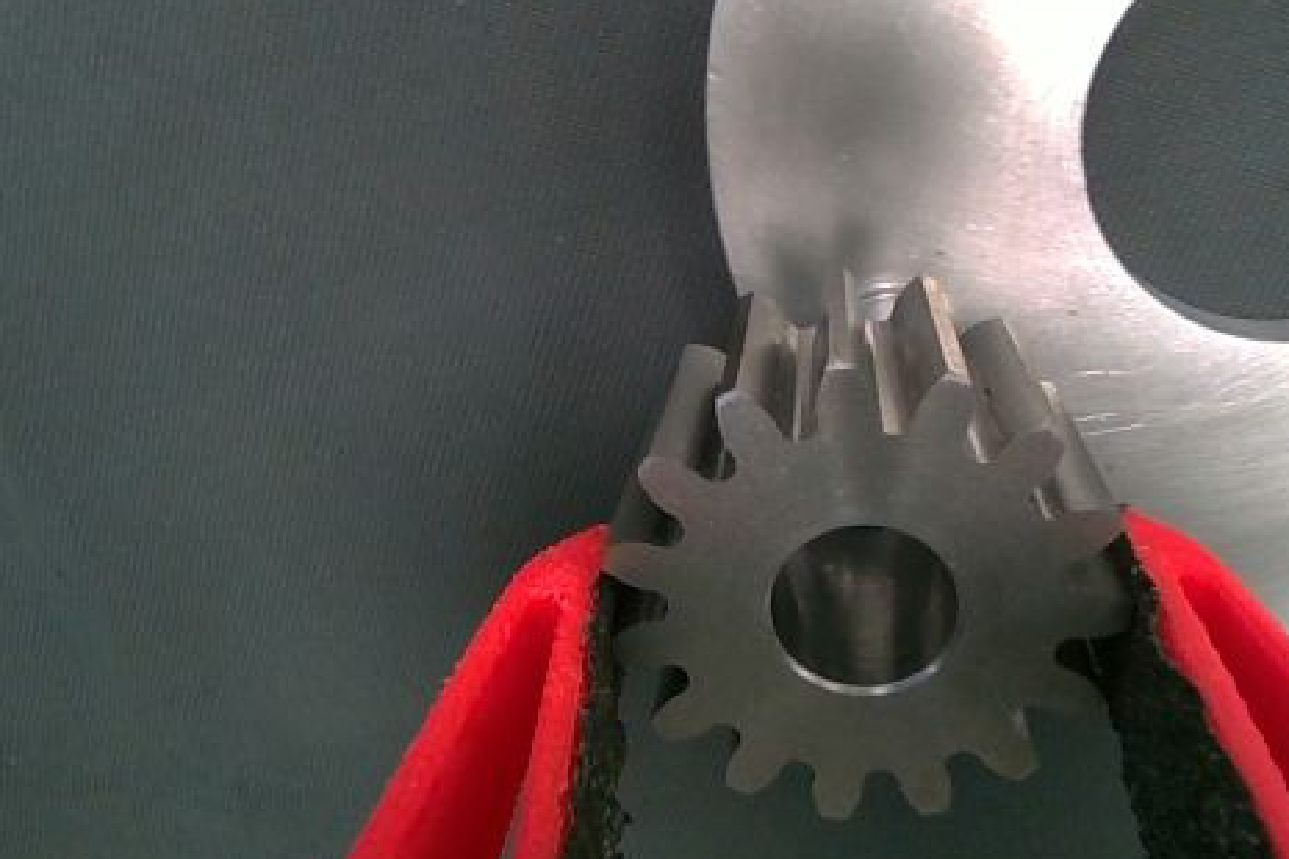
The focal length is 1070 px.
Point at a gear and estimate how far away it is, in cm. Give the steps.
Position in the image: (869, 588)
Opposite edges: (621, 581), (1119, 523)
Span in the image = √((1119 − 621)² + (581 − 523)²) = 501 px
Actual span ≈ 3.9 cm
Distance = focal length × actual span / span in the image = 1070 × 3.9 / 501 = 8.3 cm
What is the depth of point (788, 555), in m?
0.083
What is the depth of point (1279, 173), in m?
0.131
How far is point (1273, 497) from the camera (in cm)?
13.7
